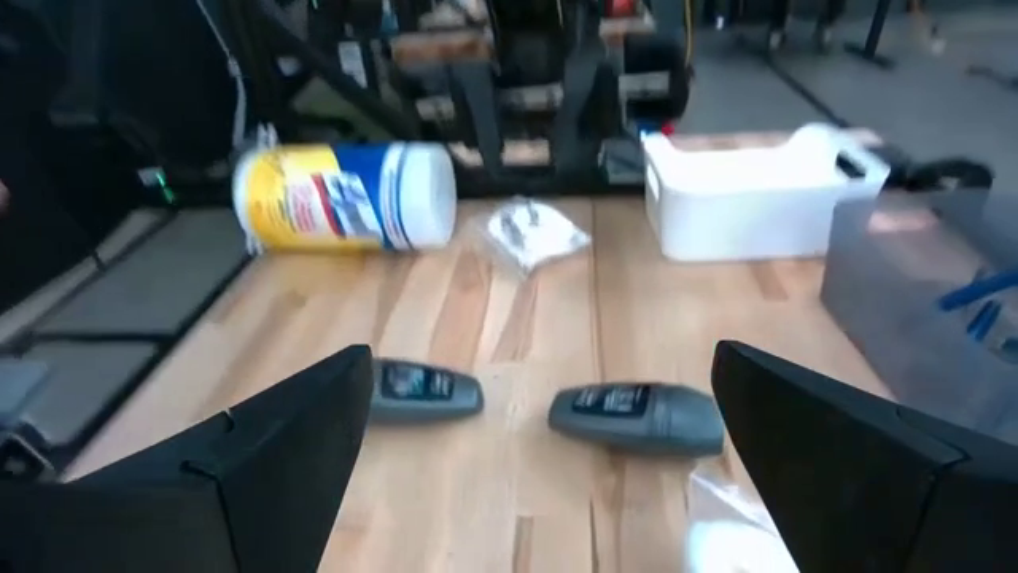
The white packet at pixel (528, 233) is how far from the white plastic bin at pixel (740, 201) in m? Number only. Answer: 0.192
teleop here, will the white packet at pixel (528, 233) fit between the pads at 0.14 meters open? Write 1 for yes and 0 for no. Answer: 1
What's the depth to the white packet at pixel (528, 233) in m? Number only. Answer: 0.507
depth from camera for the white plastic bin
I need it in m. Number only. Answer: 0.449
